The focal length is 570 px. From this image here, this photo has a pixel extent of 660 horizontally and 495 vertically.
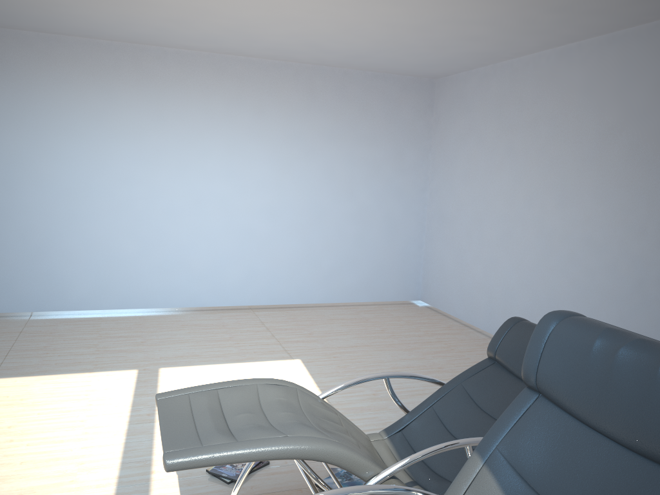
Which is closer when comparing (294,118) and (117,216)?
(117,216)

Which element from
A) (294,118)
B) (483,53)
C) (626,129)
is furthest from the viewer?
(294,118)

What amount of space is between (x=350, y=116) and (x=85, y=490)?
5181 millimetres

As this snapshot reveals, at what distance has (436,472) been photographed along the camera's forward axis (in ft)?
8.48

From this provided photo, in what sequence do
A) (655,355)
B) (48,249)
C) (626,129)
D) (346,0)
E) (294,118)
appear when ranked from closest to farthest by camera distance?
(655,355) < (346,0) < (626,129) < (48,249) < (294,118)

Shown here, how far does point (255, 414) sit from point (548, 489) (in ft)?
3.82

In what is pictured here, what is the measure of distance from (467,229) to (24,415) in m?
4.80

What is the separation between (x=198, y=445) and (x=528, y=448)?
3.70ft

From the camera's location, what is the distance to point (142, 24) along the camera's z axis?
17.2 feet

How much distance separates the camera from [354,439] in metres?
2.64

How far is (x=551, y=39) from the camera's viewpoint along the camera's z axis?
5.00m

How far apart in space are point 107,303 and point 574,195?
4.94m

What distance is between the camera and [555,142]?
5.29 meters

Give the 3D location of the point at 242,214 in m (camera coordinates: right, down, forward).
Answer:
(-1.04, -0.38, 6.73)

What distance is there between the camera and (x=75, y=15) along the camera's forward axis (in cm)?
501

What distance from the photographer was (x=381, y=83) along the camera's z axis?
708 cm

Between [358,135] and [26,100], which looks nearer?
[26,100]

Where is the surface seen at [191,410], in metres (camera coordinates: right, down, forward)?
(-0.58, 0.68, 2.38)

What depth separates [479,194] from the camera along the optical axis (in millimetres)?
6409

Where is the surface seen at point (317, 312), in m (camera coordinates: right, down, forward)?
(-0.15, 0.79, 6.89)

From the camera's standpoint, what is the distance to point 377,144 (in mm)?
7171

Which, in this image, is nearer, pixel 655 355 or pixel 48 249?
pixel 655 355

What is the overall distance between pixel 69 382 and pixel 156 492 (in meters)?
1.78
